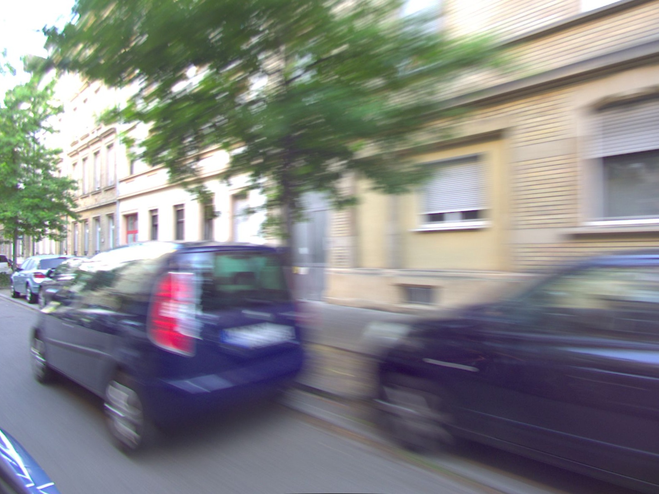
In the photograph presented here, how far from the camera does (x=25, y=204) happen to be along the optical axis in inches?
746

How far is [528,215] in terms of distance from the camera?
715 centimetres

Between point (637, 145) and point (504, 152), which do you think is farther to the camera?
point (504, 152)

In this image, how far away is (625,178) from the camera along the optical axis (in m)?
6.61

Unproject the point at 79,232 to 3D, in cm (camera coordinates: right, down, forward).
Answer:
(-1510, -86, 2523)

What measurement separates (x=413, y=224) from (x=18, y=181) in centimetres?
1878

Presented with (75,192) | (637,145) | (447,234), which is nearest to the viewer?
(637,145)

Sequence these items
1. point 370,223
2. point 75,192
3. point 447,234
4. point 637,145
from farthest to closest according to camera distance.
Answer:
point 75,192, point 370,223, point 447,234, point 637,145

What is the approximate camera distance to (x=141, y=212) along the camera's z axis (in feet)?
62.3

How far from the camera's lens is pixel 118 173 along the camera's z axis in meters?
20.8

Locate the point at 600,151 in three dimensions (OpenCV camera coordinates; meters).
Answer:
(4.44, -1.52, 6.64)

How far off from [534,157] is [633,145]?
1401mm

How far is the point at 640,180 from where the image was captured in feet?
21.2

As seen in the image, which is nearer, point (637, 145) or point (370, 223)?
point (637, 145)

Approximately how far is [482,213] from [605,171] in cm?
218

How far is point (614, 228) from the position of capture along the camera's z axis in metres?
6.50

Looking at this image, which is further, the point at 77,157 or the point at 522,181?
the point at 77,157

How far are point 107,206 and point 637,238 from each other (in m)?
22.7

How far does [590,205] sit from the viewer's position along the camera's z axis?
21.6 feet

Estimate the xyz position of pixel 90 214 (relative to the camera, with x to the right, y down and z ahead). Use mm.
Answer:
(-13718, -1804, 23933)

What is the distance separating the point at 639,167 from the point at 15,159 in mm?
23085

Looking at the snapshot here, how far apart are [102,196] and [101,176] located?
41.9 inches

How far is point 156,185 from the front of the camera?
58.4 feet
